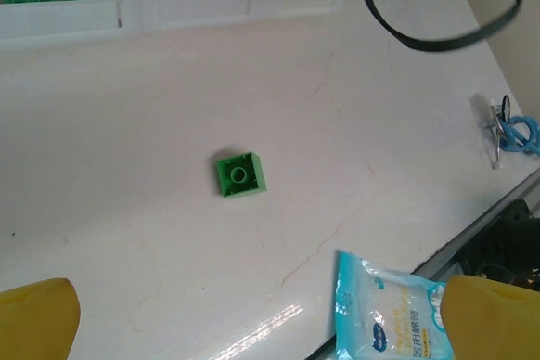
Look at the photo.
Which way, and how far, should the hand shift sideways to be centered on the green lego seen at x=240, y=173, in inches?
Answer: left 0.5 inches
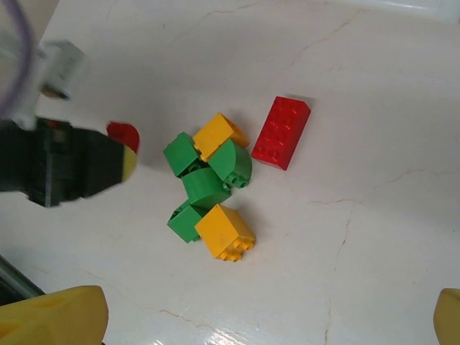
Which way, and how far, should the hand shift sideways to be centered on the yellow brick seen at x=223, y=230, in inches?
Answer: left 1.6 inches
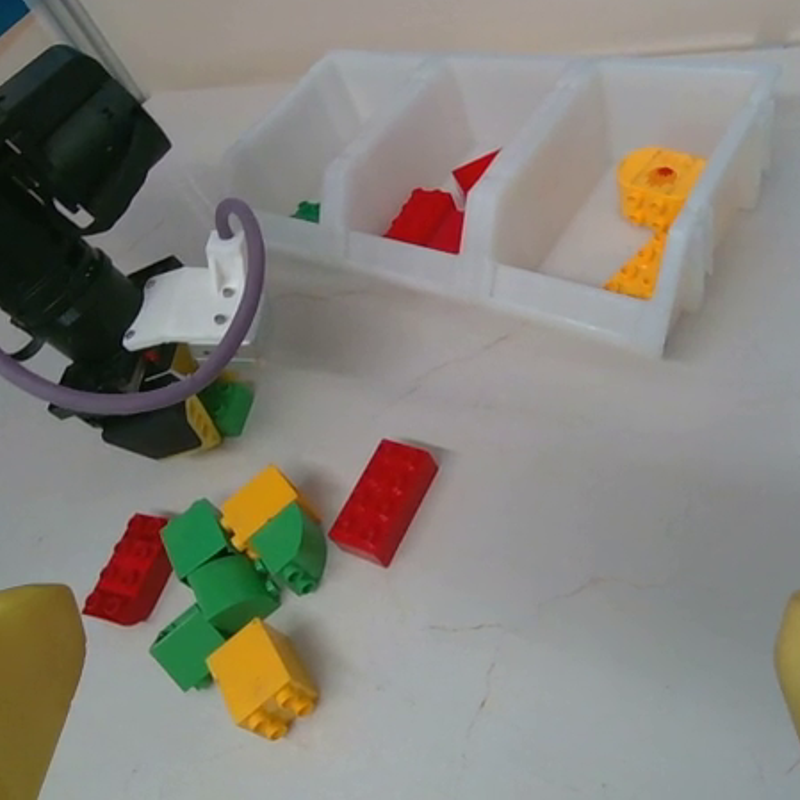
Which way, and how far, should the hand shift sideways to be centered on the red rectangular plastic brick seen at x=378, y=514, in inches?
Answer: left 1.0 inches
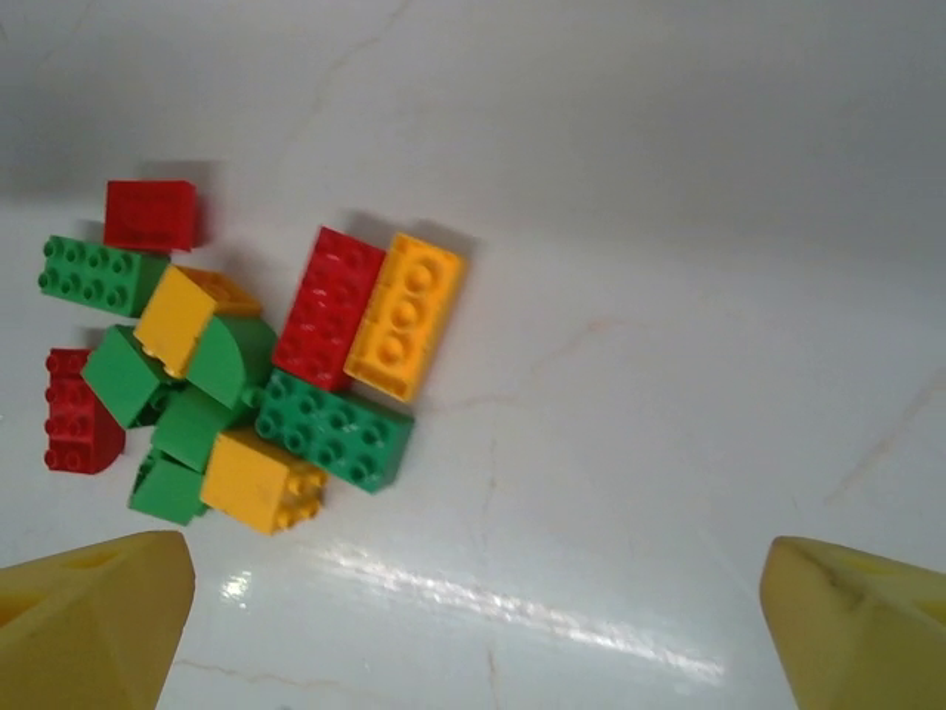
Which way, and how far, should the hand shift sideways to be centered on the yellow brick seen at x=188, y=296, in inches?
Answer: left 5.0 inches
